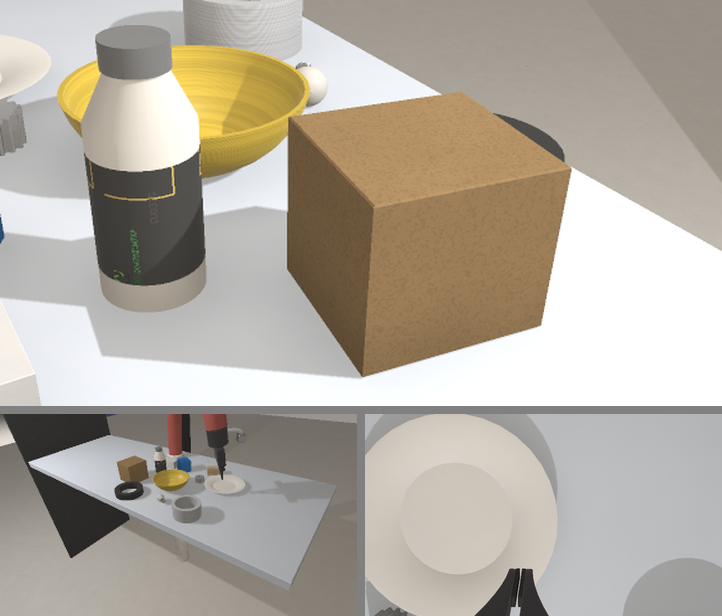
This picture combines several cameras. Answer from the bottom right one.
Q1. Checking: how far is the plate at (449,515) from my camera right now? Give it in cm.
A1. The camera is separated from the plate at (449,515) by 19.3 cm.

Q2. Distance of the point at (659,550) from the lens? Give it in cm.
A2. The z-distance from the camera to the point at (659,550) is 20.4 cm.

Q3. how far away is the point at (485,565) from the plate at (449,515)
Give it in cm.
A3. The vector from the plate at (449,515) to the point at (485,565) has a length of 4.9 cm.

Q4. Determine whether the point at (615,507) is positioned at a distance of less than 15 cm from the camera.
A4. no

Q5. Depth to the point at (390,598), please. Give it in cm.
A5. In camera coordinates, the point at (390,598) has a depth of 19.0 cm.

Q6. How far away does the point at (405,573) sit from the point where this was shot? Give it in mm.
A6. Seen from the camera, the point at (405,573) lies at a depth of 192 mm.

